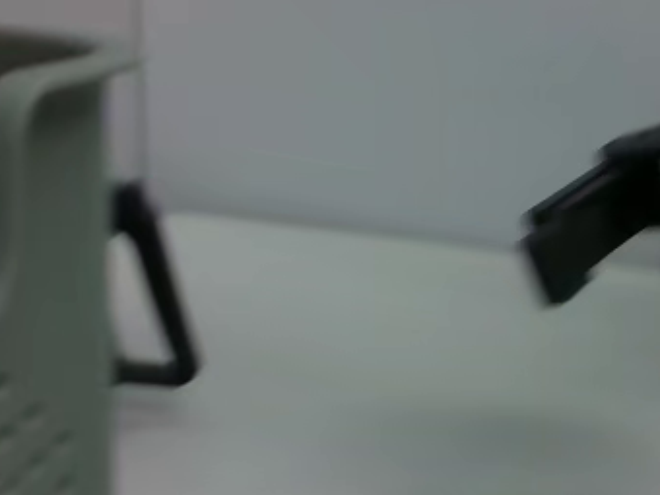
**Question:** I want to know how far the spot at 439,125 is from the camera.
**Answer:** Approximately 809 millimeters.

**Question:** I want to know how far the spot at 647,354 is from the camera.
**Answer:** Approximately 614 millimeters.

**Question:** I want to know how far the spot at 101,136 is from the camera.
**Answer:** Approximately 237 millimeters.

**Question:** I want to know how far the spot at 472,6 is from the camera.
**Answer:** Approximately 781 millimeters.

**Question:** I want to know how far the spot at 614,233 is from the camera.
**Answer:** Approximately 349 millimeters.

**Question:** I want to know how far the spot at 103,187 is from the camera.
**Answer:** Approximately 242 millimeters.

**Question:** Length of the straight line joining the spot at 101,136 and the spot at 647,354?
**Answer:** Approximately 439 millimeters.

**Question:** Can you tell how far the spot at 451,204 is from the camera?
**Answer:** Approximately 821 millimeters.

